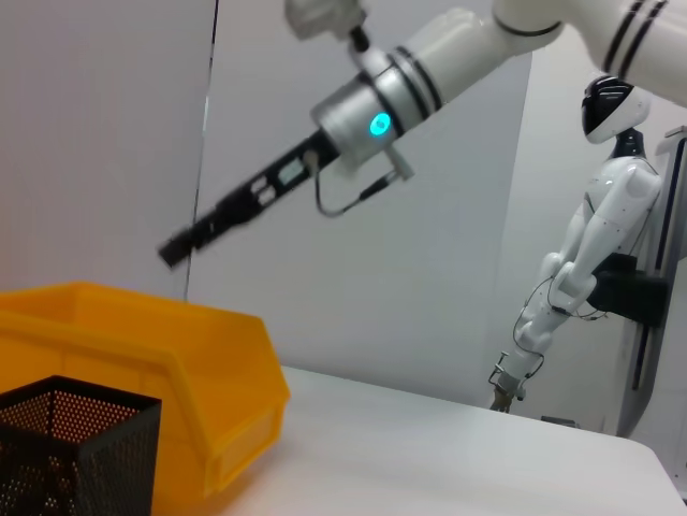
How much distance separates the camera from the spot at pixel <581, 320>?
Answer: 7.8 ft.
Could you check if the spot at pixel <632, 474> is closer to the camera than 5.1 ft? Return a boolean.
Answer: True
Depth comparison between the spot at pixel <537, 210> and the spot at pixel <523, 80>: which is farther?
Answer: The spot at pixel <537, 210>.
